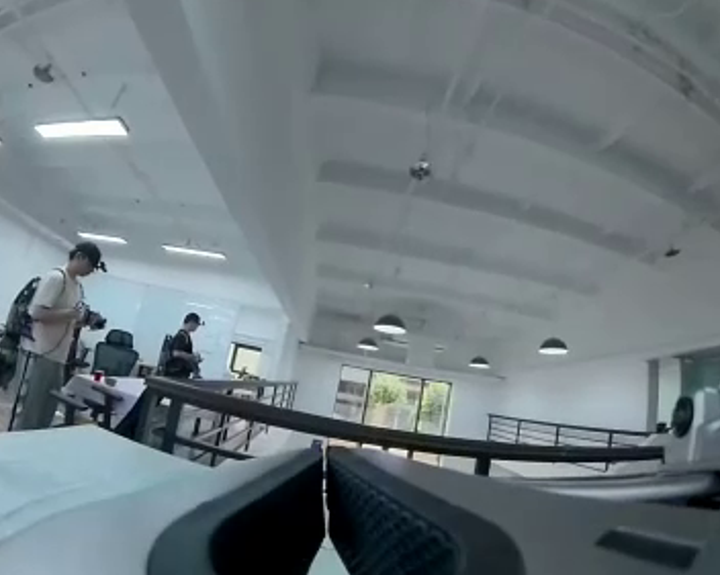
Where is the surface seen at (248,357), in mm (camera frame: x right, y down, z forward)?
(-2110, 1324, 5498)

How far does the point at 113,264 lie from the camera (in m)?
5.007

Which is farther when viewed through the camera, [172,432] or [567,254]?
[567,254]

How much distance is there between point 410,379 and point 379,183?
4276 mm

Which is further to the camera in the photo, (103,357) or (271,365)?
(271,365)

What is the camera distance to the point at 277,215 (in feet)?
8.018

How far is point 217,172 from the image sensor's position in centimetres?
153.7

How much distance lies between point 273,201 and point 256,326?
389.5 cm

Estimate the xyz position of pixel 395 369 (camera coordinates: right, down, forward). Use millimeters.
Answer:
(776, 1728, 6389)

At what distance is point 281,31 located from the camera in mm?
1503

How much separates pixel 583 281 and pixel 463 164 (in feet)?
12.642

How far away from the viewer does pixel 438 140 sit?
3.012 meters

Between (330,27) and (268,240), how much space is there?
174.8 centimetres

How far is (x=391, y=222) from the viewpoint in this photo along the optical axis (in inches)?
184.38

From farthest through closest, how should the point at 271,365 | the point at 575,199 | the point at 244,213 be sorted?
the point at 271,365, the point at 575,199, the point at 244,213

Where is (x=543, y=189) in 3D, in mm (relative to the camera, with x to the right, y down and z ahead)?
(2214, -1187, 3425)

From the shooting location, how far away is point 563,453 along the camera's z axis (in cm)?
124.7

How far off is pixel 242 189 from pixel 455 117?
1941 mm

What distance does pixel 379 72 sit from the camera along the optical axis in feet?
7.683

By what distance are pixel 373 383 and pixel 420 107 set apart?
5.229m

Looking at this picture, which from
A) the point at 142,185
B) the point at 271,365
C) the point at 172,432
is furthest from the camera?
the point at 271,365

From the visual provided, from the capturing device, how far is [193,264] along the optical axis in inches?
212.67

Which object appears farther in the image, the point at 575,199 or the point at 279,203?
the point at 575,199
